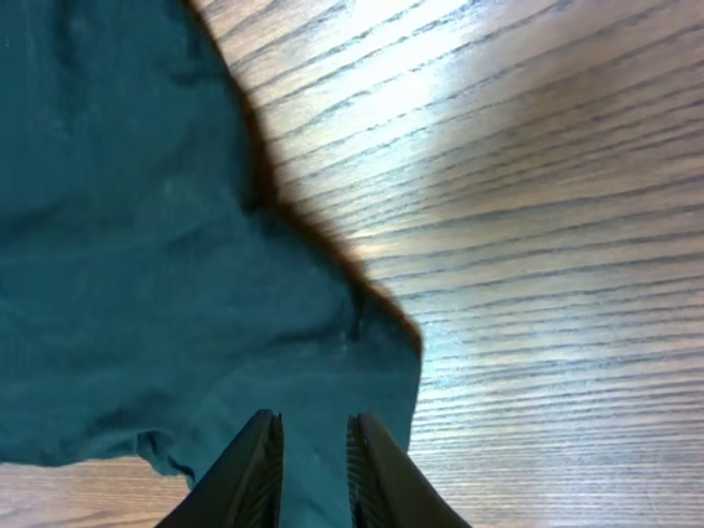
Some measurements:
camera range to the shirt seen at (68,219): 22.3 centimeters
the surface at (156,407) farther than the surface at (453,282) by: 7.6 centimeters
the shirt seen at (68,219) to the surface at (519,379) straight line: 22.1 centimeters
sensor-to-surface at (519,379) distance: 20.2 centimeters
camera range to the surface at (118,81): 18.5 centimeters
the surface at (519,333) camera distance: 19.3 centimeters
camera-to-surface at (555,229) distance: 17.2 centimeters
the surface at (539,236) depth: 17.5 centimeters
